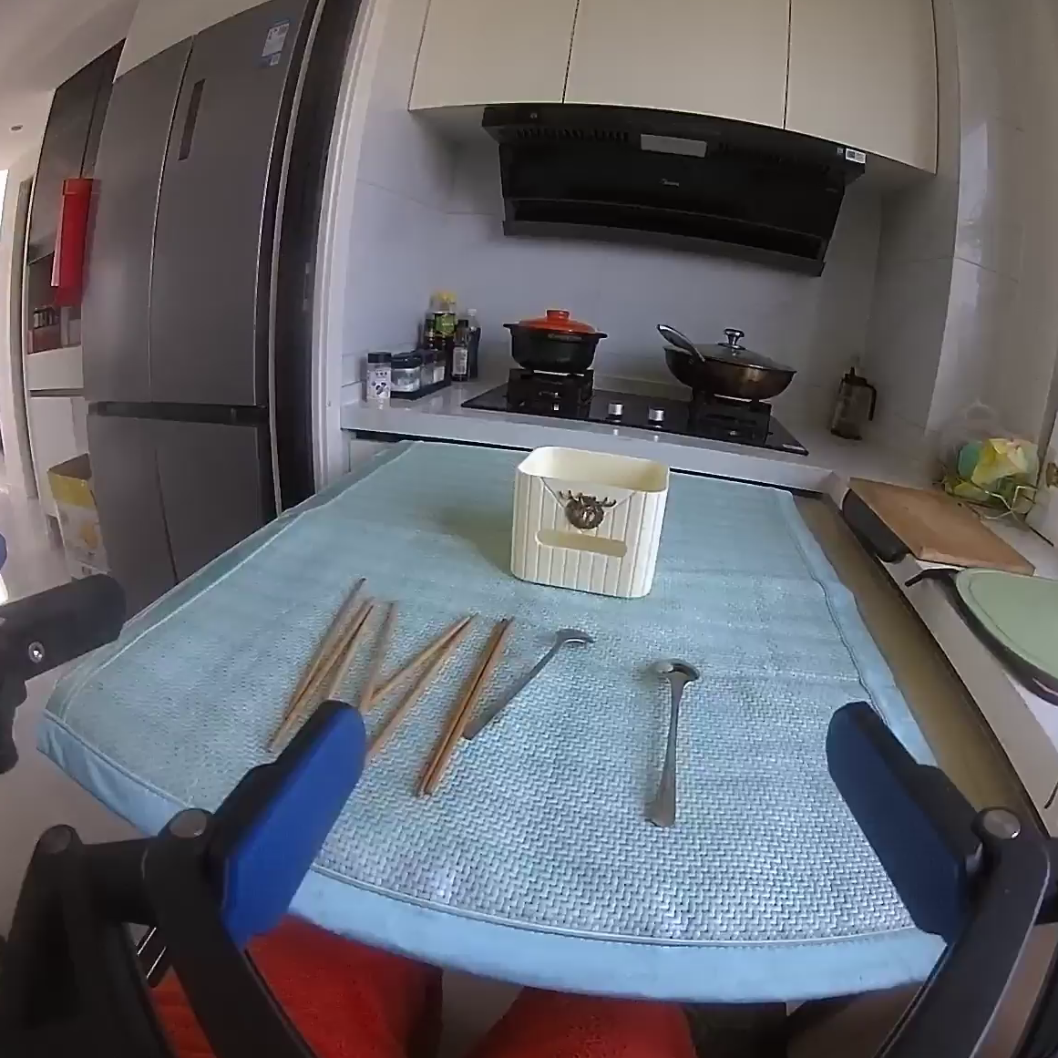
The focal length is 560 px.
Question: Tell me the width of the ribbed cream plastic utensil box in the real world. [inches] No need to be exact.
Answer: 6

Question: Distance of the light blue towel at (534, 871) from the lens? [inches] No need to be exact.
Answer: 12

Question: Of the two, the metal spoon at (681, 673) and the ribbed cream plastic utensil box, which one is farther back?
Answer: ribbed cream plastic utensil box

